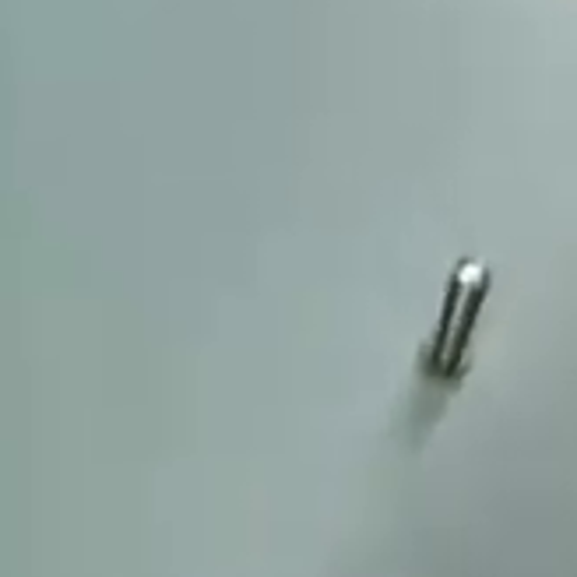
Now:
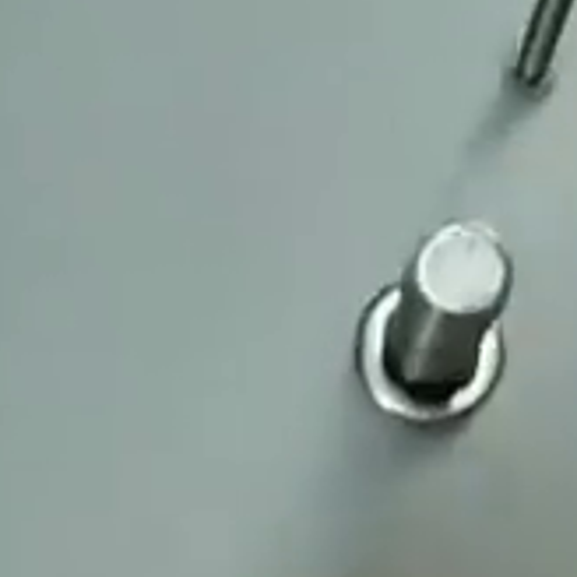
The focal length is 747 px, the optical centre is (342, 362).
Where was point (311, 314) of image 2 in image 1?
out of view
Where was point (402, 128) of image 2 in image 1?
[318, 429]
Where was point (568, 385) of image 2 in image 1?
out of view
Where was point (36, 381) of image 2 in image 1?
out of view
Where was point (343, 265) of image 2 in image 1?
out of view
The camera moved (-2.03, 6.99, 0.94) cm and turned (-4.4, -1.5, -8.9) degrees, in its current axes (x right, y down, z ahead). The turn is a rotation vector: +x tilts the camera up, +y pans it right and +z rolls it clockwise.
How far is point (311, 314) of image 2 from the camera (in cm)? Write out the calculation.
Same point in image 1: out of view, so can't triangulate
Estimated depth ≈ 19.6 cm
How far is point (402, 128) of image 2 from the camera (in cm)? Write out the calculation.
Same point in image 1: (318, 429)
Lens distortion: too large to triangulate
Estimated depth ≈ 20.9 cm
